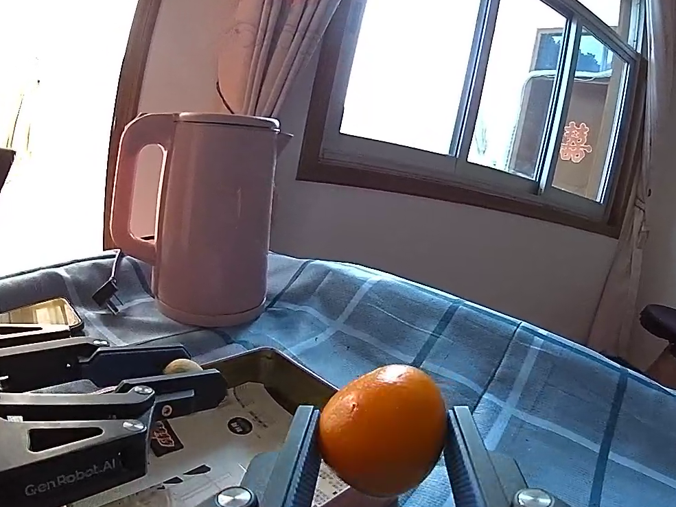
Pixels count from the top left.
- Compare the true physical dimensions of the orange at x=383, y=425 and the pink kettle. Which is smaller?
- The orange.
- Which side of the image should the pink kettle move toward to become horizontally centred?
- Right.
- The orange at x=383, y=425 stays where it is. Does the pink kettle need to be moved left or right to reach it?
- Right.
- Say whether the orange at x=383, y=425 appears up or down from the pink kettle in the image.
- Down.
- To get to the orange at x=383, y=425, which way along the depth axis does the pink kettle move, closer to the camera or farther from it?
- Closer.
